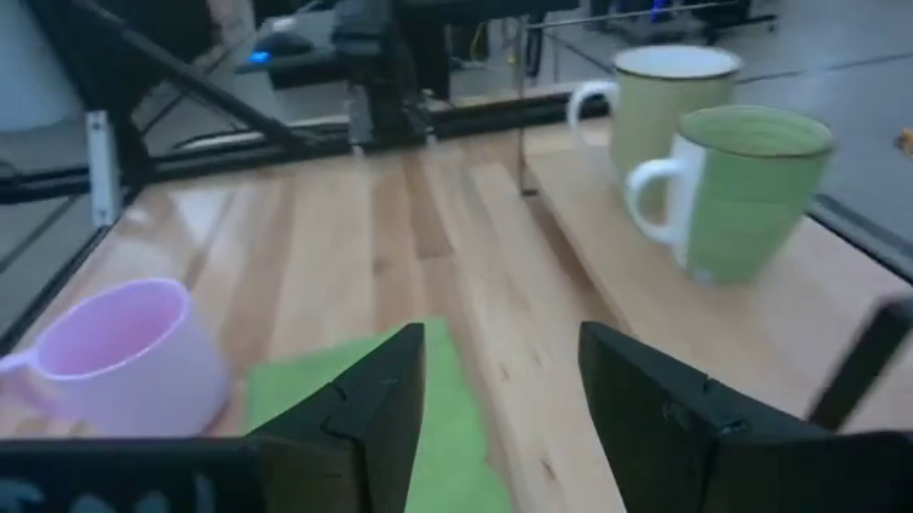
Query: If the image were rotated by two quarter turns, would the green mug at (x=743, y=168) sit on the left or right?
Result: left
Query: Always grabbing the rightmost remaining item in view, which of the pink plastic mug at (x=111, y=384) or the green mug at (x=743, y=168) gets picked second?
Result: the pink plastic mug
